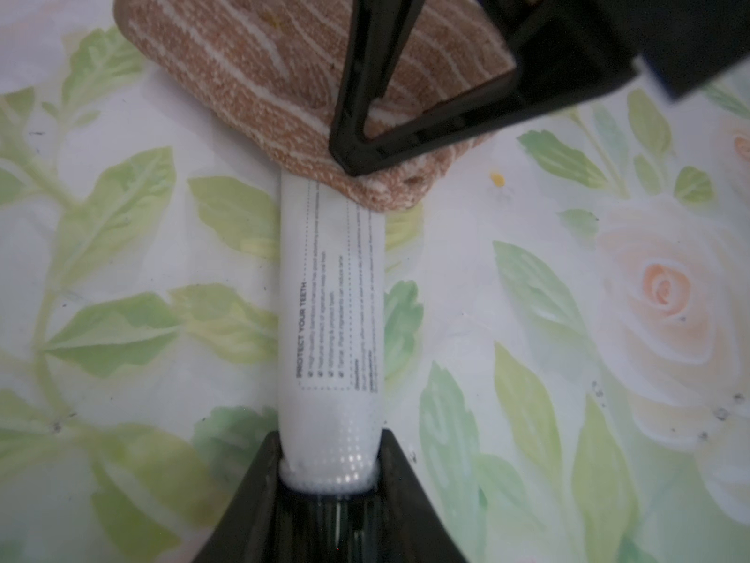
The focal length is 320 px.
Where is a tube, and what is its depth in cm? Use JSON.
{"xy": [330, 233], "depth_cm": 10.9}
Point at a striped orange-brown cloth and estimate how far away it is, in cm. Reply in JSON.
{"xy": [255, 55], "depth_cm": 11.7}
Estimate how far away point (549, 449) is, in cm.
11.4
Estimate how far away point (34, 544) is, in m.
0.08
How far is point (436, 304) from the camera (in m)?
0.12
